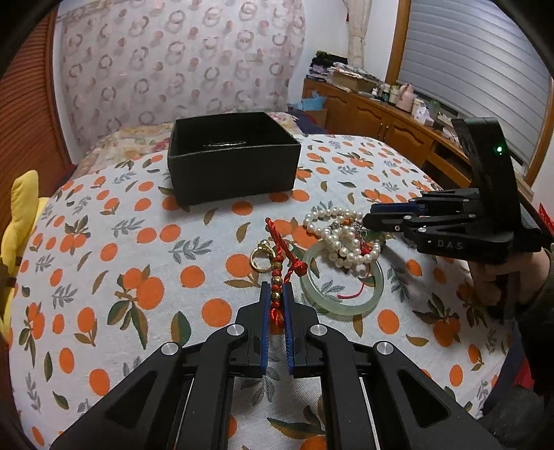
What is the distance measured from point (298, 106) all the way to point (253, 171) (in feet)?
6.169

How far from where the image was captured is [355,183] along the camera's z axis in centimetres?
26.8

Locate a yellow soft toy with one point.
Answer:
[17,215]

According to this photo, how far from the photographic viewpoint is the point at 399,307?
15.0 cm

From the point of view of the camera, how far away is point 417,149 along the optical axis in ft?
3.541

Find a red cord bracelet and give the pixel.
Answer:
(281,248)

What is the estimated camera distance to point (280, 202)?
22.1 centimetres

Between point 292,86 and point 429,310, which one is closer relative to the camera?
point 429,310

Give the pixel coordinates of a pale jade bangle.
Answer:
(341, 301)

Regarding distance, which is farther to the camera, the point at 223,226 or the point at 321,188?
the point at 321,188

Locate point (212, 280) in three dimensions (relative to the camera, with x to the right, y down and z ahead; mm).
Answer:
(-48, 33, 152)

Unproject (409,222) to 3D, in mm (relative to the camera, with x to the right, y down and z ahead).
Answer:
(109, -11, 151)

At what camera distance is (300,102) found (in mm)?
1674

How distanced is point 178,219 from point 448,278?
29.0 centimetres

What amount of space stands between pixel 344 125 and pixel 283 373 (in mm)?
1893

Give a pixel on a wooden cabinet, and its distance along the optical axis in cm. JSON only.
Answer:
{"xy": [381, 118], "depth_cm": 125.0}

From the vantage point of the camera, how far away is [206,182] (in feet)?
0.625

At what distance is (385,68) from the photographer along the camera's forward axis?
52.41 inches

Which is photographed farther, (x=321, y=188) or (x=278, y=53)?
(x=278, y=53)

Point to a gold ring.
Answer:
(261, 256)

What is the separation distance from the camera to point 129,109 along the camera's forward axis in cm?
131.4

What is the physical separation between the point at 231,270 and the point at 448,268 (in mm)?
235
